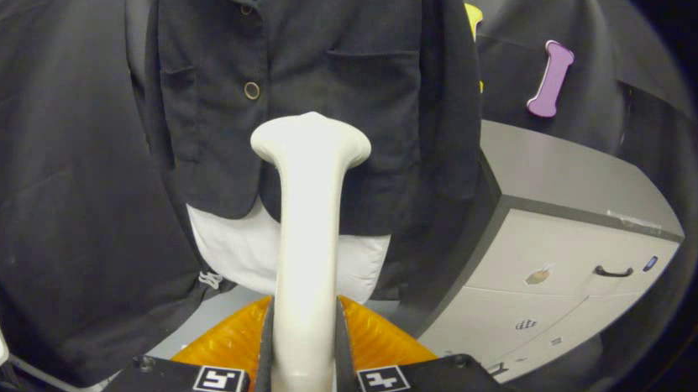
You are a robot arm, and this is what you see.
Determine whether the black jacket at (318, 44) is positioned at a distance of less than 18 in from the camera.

Yes

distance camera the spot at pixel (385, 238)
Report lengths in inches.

13 in

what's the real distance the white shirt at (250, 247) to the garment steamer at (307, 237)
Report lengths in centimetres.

27 cm

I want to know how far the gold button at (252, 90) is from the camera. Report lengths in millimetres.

270 mm

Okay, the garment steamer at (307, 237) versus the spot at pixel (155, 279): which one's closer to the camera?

The garment steamer at (307, 237)

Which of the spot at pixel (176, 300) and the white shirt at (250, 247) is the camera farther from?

The spot at pixel (176, 300)

